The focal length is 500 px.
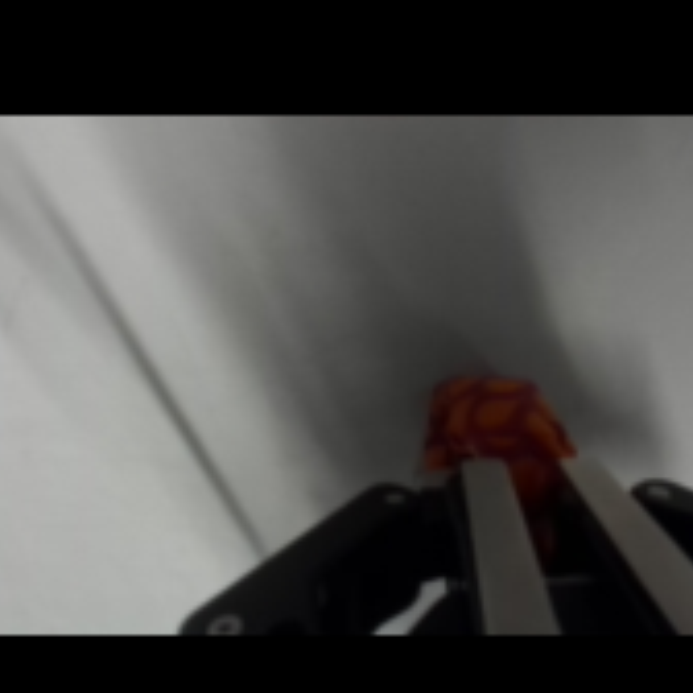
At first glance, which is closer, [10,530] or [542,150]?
[542,150]

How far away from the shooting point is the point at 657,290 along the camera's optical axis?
5.89 inches

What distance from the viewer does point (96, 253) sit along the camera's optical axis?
0.557ft

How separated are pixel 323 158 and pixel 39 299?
104mm

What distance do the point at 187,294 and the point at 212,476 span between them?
0.06 meters

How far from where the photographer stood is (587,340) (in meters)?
0.15

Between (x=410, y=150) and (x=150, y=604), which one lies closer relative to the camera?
(x=410, y=150)

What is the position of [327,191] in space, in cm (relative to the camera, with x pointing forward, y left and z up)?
(15.7, 0.5, 4.7)

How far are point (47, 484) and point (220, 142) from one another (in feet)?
0.45

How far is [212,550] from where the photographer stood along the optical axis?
0.19 meters

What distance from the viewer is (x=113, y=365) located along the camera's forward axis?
0.579 feet

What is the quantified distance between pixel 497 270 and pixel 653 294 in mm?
50

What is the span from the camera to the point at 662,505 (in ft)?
0.31

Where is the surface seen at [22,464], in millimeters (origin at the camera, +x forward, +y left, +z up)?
(189, 116, -43)

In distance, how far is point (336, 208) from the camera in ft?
0.52

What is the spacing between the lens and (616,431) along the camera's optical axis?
15.9cm

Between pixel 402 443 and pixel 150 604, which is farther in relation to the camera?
pixel 150 604

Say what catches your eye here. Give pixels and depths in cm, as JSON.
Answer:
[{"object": "red ball", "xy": [484, 422], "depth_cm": 12.7}]
